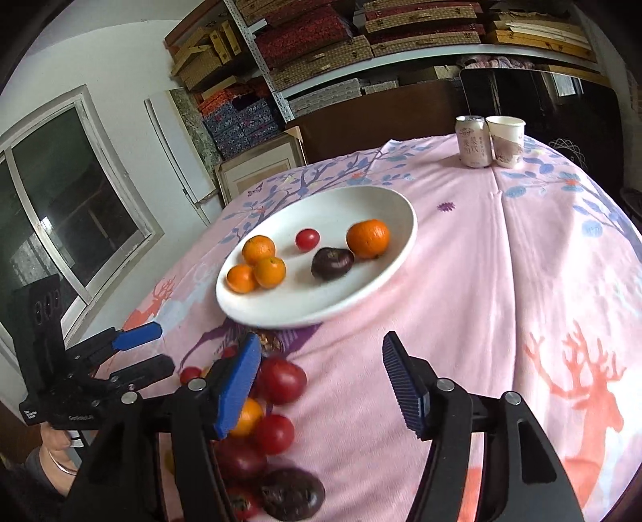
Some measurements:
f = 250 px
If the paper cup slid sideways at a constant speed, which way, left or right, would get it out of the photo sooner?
Right
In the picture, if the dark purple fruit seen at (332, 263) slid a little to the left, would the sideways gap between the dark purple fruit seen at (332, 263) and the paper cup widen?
Yes
